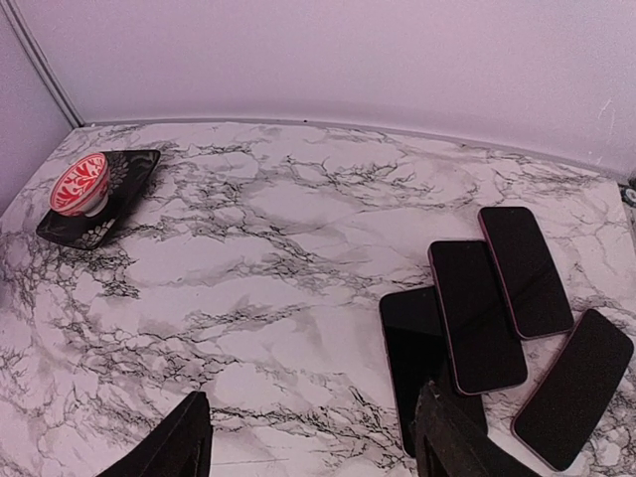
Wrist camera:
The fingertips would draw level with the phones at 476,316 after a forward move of fifteen centimetres.
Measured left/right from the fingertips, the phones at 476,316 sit fourteen centimetres right.
